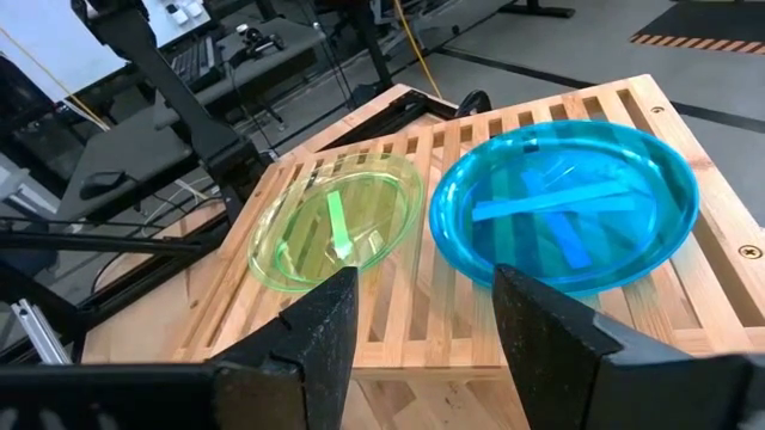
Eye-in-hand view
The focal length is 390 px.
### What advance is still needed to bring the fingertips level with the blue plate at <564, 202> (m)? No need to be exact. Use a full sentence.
Looking down the gripper's axis, the fingertips are behind the blue plate at <564, 202> by 0.15 metres.

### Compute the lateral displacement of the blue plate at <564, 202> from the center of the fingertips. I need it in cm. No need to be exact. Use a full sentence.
The lateral move that lines the hand up with the blue plate at <564, 202> is 10 centimetres right.

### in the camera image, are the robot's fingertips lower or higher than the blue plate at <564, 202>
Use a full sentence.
The robot's fingertips are lower in the camera image.

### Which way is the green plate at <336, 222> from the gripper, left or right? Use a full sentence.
To center on the green plate at <336, 222>, the arm must translate left.

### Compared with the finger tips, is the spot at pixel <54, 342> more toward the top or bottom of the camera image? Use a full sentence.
The spot at pixel <54, 342> is nearer the bottom of the camera image than the finger tips.

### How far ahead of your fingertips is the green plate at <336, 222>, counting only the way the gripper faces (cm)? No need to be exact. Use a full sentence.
The remaining forward travel before the fingers are even with the green plate at <336, 222> is 22 centimetres.

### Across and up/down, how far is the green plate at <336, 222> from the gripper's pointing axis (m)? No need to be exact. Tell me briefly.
Move the gripper 0.06 metres left and 0.07 metres down.

